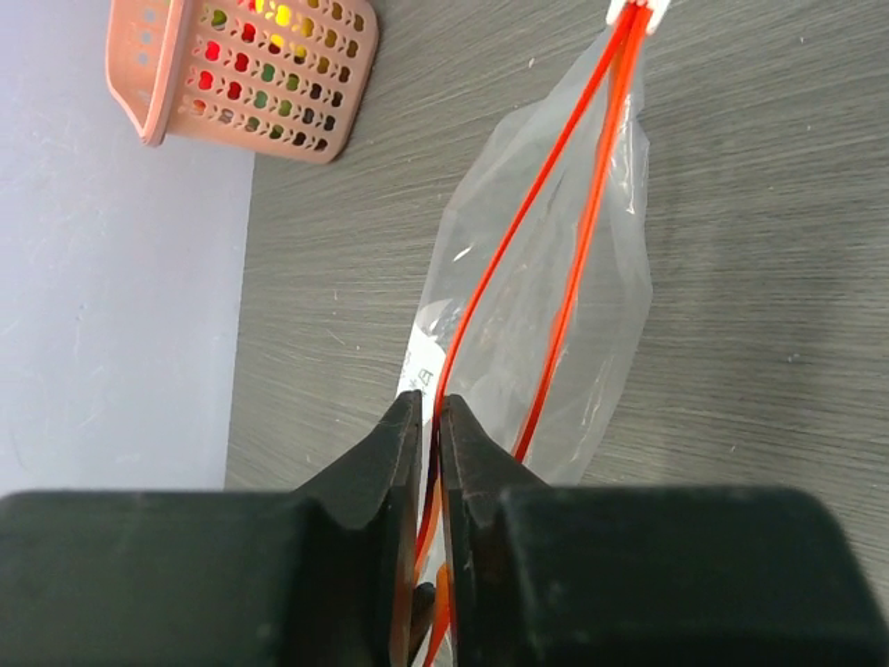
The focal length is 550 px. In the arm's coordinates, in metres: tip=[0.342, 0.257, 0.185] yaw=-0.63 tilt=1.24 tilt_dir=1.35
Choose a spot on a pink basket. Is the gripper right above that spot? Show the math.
Pink basket: pixel (257, 75)
Spot straight below the gripper: (703, 418)
Gap right in the image ≈ -0.277 m
Gap up in the image ≈ 0.280 m
Image right, in the arm's axes = (cos(yaw), sin(yaw)) = (cos(-0.63), sin(-0.63)) = (0.808, -0.589)
Image up, in the arm's axes = (-sin(yaw), cos(yaw)) = (0.589, 0.808)
Move = gap right * image right + gap up * image up = -0.277 * (0.808, -0.589) + 0.280 * (0.589, 0.808) = (-0.059, 0.389) m
New position = tip + move = (0.342, 0.257) + (-0.059, 0.389) = (0.283, 0.646) m
Distance to move = sqrt((-0.059)^2 + 0.389^2) = 0.393 m
Lined up (within 0.02 m)? 0.393 >= 0.02, so no
